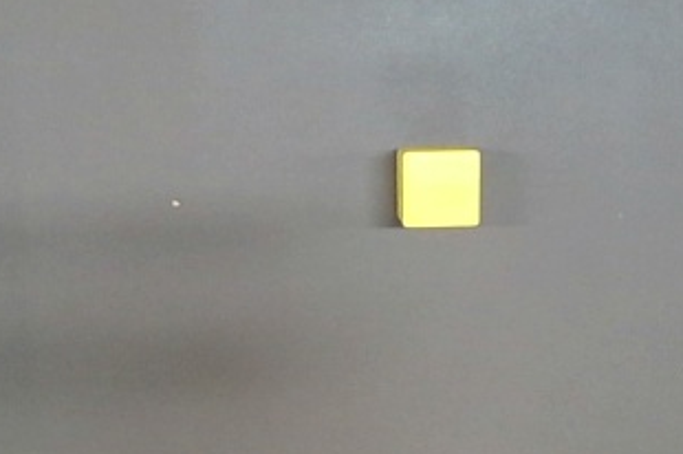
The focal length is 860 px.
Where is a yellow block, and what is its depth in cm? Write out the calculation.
Position in the image: (437, 177)
Edges: (397, 188), (479, 188)
Apparent span = 479 - 397 = 82 px
True span ≈ 5.3 cm
Depth = focal length × true span / apparent span = 860 × 5.3 / 82 = 55.6 cm
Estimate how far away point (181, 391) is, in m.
0.623
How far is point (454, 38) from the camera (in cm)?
57.8
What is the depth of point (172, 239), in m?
0.604
